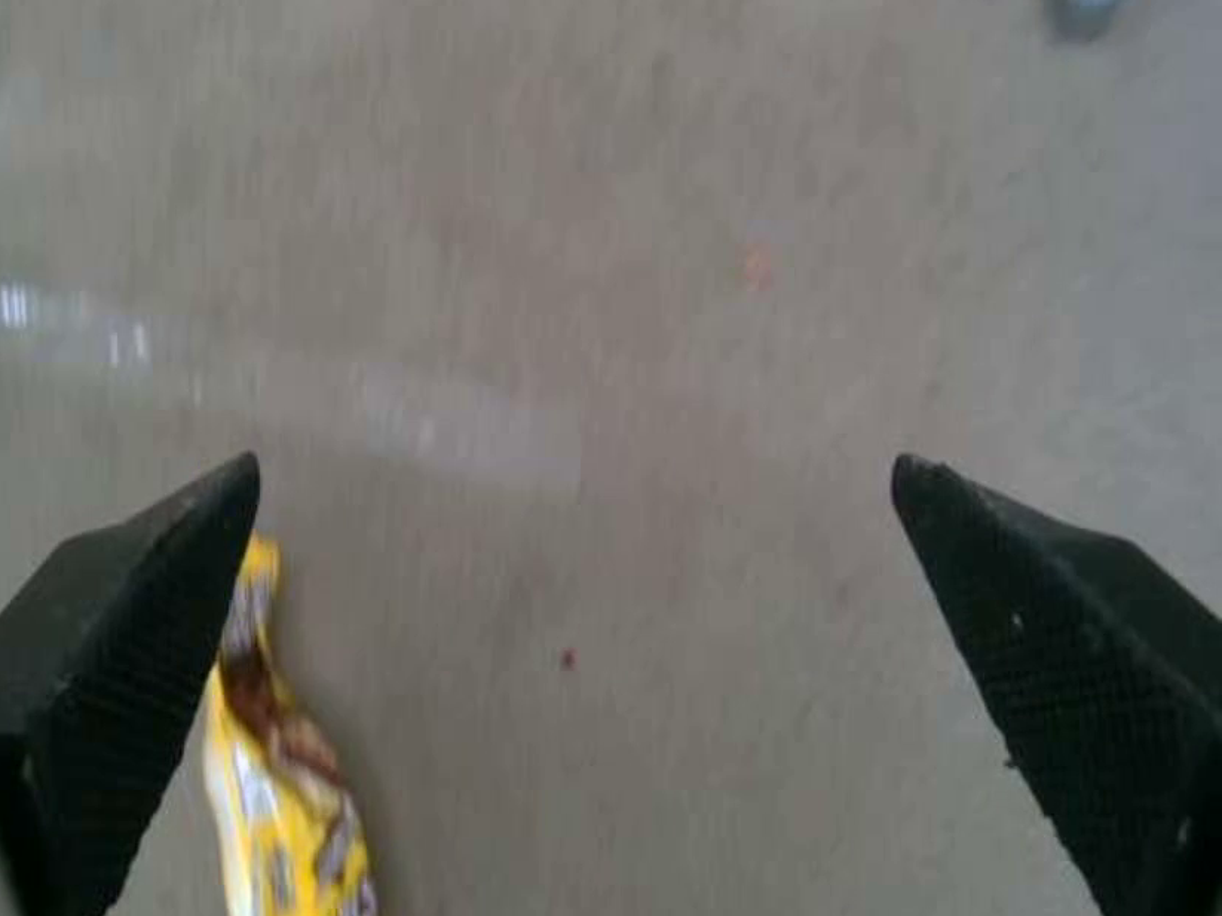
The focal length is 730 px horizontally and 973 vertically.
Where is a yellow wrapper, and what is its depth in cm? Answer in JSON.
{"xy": [299, 887], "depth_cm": 34.2}
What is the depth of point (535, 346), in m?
0.48
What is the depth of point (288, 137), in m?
0.55
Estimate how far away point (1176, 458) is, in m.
0.43
